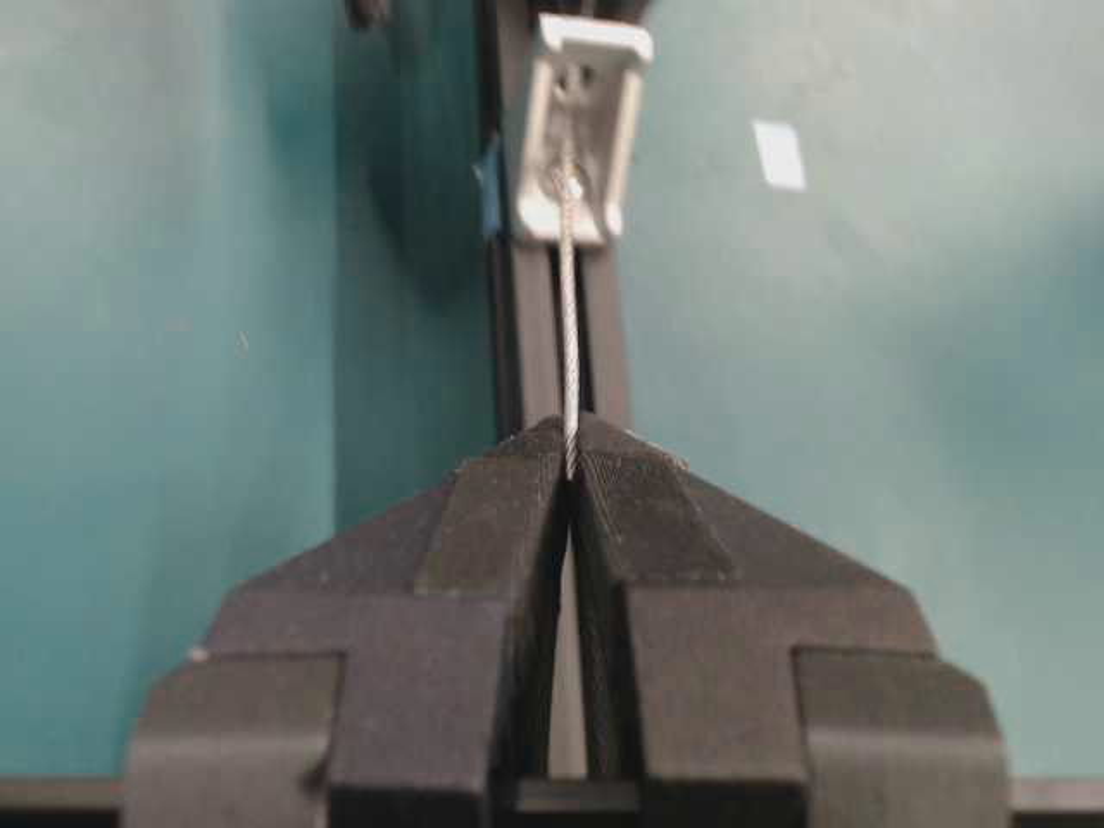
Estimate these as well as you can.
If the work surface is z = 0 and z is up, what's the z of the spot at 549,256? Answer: 35 mm
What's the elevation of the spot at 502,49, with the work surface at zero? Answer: 37 mm
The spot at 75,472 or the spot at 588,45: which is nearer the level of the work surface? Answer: the spot at 75,472
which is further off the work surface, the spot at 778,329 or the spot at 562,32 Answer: the spot at 562,32
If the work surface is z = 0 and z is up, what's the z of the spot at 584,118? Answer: 45 mm
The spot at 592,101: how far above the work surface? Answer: 49 mm
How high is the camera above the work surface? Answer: 196 mm
